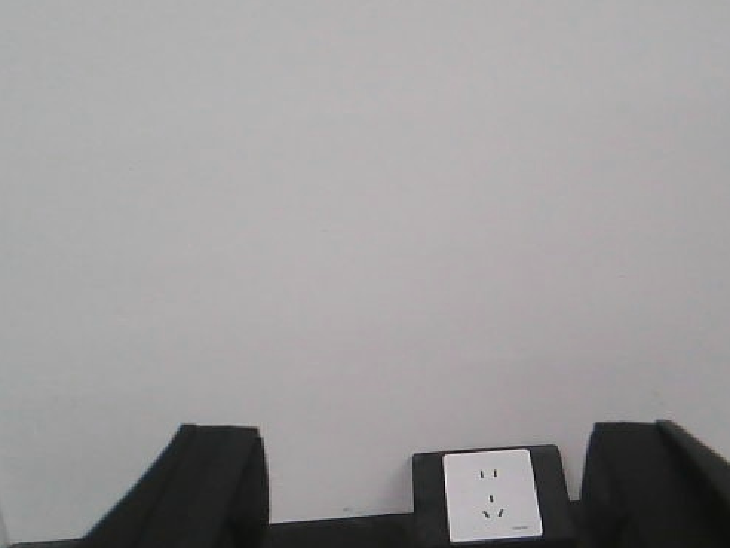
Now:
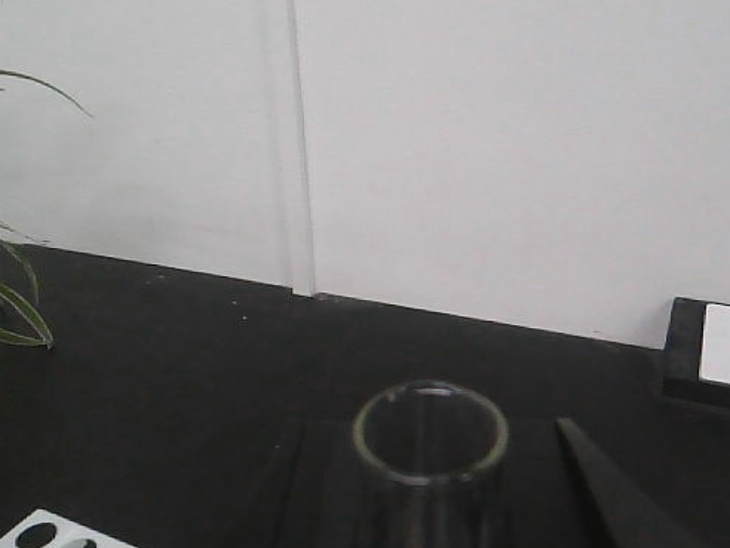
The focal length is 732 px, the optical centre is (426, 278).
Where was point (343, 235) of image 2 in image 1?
[30, 468]
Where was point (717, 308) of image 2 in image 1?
[453, 457]
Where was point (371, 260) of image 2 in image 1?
[71, 490]
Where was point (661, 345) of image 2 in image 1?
[410, 508]
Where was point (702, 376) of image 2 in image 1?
[452, 539]
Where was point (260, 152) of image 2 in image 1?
out of view
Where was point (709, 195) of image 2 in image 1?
[418, 346]
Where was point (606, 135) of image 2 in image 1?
[302, 306]
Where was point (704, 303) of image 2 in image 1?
[440, 455]
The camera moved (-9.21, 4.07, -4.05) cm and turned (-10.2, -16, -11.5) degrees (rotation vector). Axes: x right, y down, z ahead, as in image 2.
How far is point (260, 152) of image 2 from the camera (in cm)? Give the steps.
Same point in image 1: out of view, so can't triangulate
Depth ≈ 85.9 cm
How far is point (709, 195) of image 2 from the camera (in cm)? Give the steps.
Same point in image 1: (418, 346)
Lens distortion: small
Corrected for the turn = (418, 346) rotated by (10.2, 16, 11.5) degrees = (626, 234)
Shift in x = 626 - 709 = -83 px
Pixels from centre = 626 - 426 = 200 px
Depth = (focal length × move right - pixels from centre × move ahead) / shift = (732 × (-9.21) - 200 × (-4.05)) / (-83) = (-6741.72 - (-810)) / (-83) = -5931.72 / (-83) = 71.5 cm
